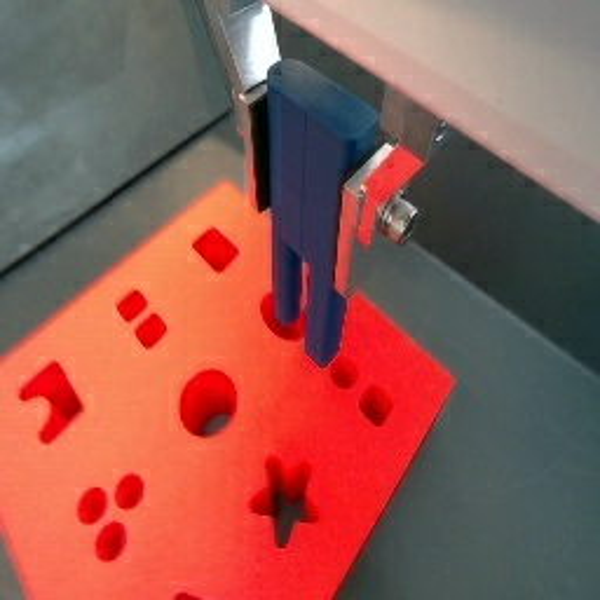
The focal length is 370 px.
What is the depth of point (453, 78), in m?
0.069
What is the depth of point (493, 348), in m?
0.305
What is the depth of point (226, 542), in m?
0.192
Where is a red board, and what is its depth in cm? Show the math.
Pixel: (120, 479)
Edges: (50, 323), (342, 572)
Size in pixels = sqrt((342 - 50)^2 + (572 - 323)^2) = 384 px
Physical size ≈ 23.1 cm
Depth = focal length * physical size / size in pixels = 370 * 23.1 / 384 = 22.3 cm
